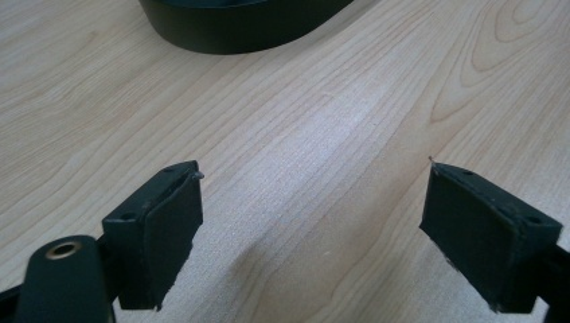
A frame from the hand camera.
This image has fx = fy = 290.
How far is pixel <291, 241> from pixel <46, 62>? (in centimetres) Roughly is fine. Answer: roughly 21 centimetres
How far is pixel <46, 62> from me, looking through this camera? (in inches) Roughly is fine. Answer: roughly 8 inches
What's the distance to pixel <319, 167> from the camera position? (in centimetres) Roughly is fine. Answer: roughly 14 centimetres
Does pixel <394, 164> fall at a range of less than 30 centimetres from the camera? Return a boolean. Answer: true
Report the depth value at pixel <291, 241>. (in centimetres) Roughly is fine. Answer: roughly 12 centimetres
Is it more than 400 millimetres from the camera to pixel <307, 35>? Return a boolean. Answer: false
